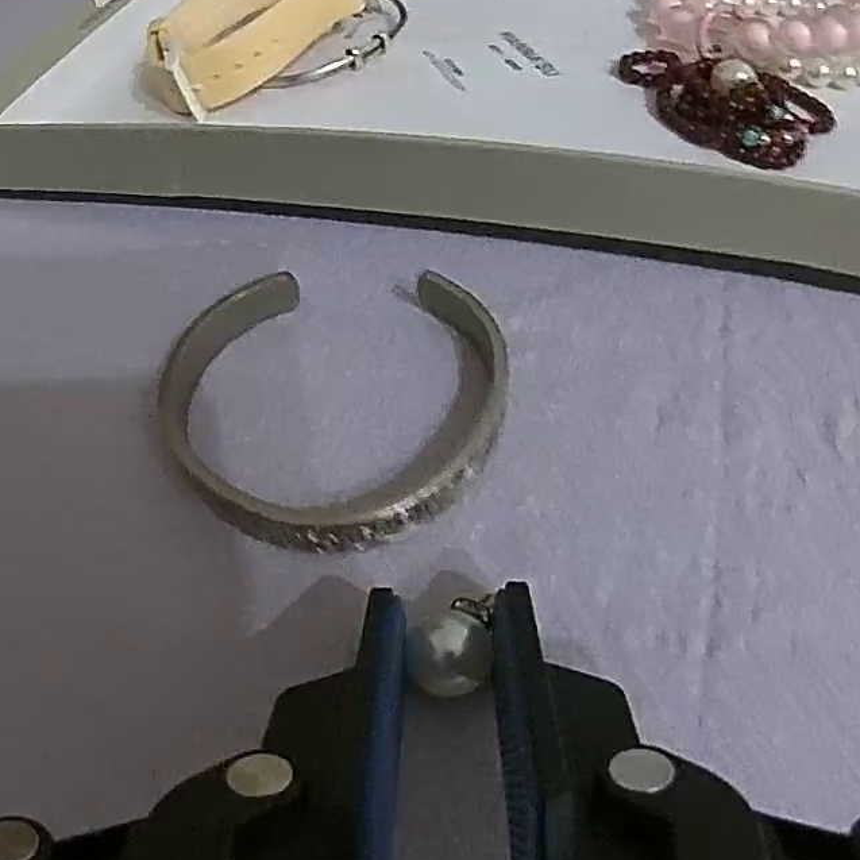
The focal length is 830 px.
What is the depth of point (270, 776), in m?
0.07
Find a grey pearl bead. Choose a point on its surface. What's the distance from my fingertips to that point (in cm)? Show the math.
Where the fingertips would meet: pixel (456, 633), depth ≈ 12.9 cm
Grey pearl bead: pixel (447, 651), depth ≈ 11.9 cm
Forward = object depth - fingertip depth = 11.9 - 12.9 = -1.0 cm
Right of the fingertips ≈ -0.1 cm
Down from the fingertips ≈ 0.0 cm
Straight-line distance = sqrt(forward^2 + right^2 + down^2) = sqrt((-1.0)^2 + (-0.1)^2 + 0.0^2) = 1.0 cm
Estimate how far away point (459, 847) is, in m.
0.11
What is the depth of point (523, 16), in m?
0.26
